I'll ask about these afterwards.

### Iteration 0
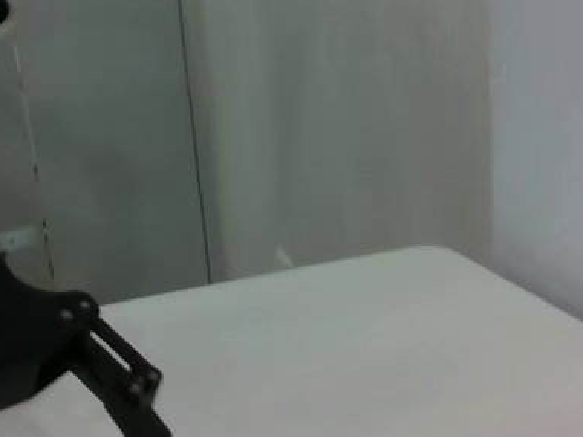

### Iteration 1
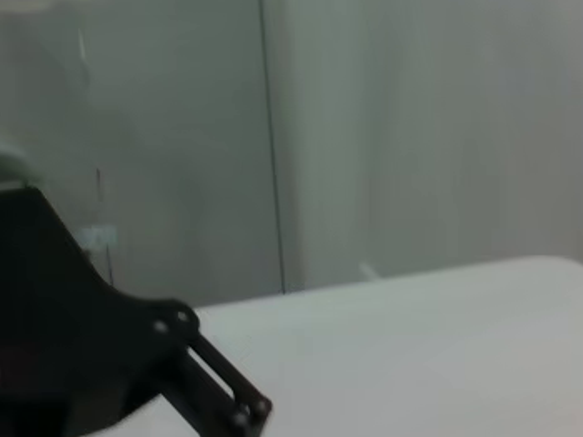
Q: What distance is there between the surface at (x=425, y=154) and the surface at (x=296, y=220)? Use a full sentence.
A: distance from the surface at (x=425, y=154) to the surface at (x=296, y=220) is roughly 22.7 inches
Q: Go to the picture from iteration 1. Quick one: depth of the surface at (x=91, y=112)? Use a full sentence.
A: Relative to the camera, the surface at (x=91, y=112) sits at a depth of 66.4 inches.
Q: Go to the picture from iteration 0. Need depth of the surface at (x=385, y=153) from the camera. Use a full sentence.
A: From the lens, the surface at (x=385, y=153) is about 40.2 inches away.
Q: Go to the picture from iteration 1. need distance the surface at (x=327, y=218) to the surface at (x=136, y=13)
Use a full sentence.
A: The estimated distance from the surface at (x=136, y=13) to the surface at (x=327, y=218) is 18.6 inches.
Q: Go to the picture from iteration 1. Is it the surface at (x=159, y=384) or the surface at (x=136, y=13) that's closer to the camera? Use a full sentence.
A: Checking the surface at (x=159, y=384) against the surface at (x=136, y=13), the one with less depth is the surface at (x=159, y=384).
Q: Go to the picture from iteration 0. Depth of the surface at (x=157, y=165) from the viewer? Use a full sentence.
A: The distance between the lens and the surface at (x=157, y=165) is 70.1 inches.
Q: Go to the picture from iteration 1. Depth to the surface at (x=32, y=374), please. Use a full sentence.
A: The depth at the surface at (x=32, y=374) is 11.8 inches.
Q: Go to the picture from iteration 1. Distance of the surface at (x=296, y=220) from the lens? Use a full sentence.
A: The camera is separated from the surface at (x=296, y=220) by 67.0 inches.
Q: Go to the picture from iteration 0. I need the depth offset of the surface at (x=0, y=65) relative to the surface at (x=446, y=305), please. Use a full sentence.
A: Behind the surface at (x=446, y=305), at a greater camera distance, sits the surface at (x=0, y=65), by 35.5 inches.
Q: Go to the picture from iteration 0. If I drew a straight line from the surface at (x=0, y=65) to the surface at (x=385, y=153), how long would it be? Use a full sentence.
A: The direct distance between the surface at (x=0, y=65) and the surface at (x=385, y=153) works out to 35.4 inches.
